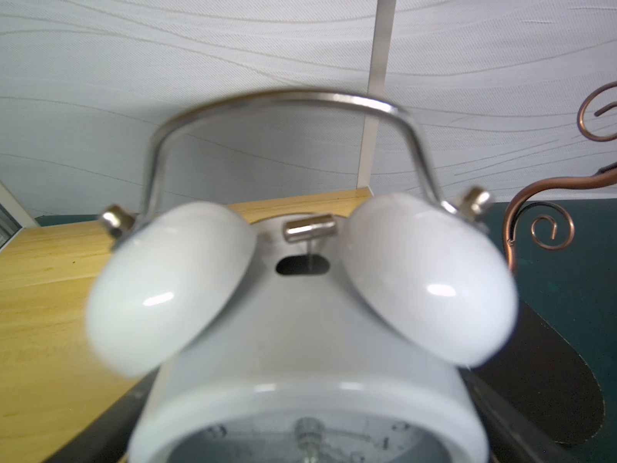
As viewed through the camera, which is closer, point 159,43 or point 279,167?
point 159,43

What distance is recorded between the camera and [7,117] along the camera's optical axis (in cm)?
36.4

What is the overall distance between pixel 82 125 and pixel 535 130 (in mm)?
709

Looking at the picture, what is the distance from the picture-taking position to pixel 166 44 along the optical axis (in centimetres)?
32.5

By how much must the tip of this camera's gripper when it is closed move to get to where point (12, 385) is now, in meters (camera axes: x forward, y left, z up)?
(0.031, 0.151, -0.023)

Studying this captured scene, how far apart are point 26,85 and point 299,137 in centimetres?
38.6

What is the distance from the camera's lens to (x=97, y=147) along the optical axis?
0.40 m

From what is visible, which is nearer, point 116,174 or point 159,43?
point 159,43

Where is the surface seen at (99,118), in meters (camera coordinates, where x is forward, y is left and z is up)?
(0.373, 0.314, 0.157)

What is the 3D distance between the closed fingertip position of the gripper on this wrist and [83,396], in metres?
0.12

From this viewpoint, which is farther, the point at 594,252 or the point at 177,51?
the point at 594,252

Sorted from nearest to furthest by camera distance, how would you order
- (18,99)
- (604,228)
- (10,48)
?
(10,48)
(18,99)
(604,228)

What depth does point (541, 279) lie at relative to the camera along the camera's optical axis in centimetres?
37.7

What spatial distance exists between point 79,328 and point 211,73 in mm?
326

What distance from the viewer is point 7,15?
0.966 feet

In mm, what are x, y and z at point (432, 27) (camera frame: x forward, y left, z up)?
(334, -158, 243)

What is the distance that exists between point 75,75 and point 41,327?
1.172 ft

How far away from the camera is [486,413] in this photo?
6.2 centimetres

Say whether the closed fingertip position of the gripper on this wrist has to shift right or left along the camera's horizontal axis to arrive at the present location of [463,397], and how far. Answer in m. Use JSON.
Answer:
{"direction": "right", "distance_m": 0.033}

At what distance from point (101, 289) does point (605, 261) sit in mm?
597

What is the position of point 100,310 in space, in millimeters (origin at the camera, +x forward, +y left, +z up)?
(61, 51, -18)

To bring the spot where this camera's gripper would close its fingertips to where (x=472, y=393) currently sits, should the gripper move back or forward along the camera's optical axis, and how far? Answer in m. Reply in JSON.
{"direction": "back", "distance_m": 0.028}

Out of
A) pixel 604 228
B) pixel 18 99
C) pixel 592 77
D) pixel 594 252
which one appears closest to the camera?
pixel 18 99

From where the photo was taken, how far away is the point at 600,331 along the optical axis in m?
0.32

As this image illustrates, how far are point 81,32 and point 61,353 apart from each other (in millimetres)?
373

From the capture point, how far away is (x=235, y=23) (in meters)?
0.32

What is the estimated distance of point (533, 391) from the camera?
0.26 meters
